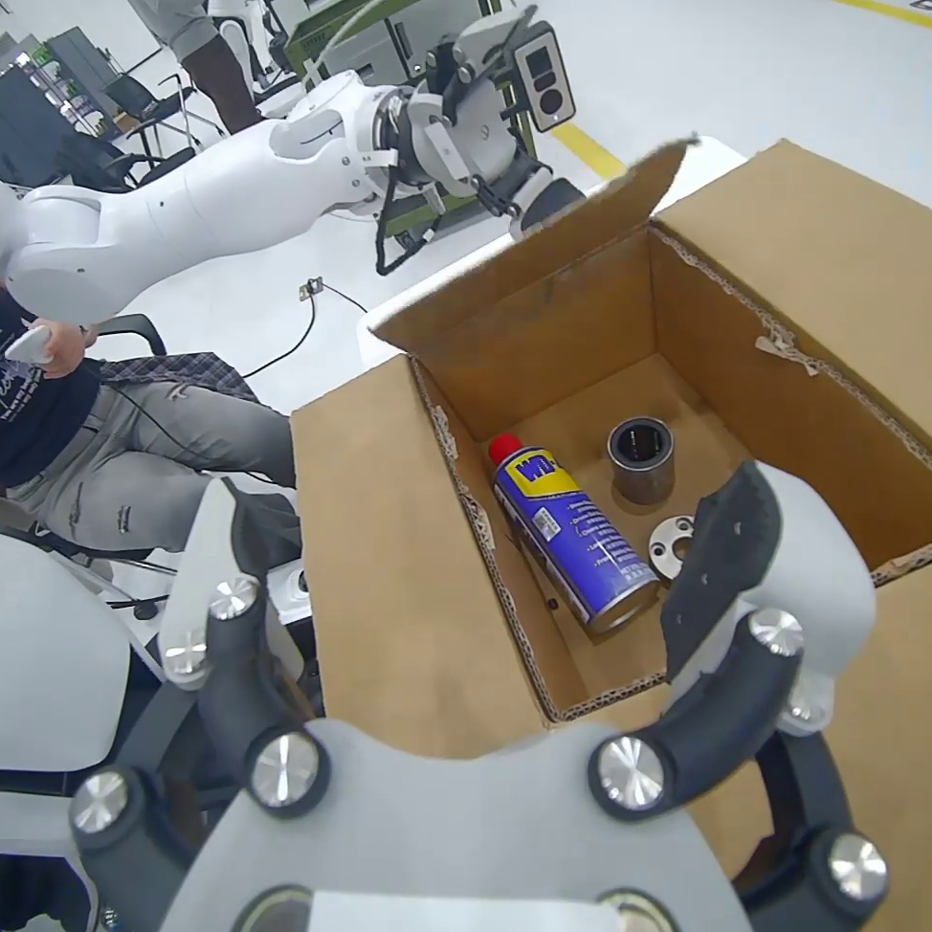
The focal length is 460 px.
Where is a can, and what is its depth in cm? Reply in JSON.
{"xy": [594, 567], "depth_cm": 33.6}
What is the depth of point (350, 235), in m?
2.066
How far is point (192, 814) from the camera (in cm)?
6.9
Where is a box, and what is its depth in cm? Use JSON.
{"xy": [798, 318], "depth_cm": 27.0}
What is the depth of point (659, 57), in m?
2.106
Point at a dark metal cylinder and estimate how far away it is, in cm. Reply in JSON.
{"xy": [641, 444], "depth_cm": 38.8}
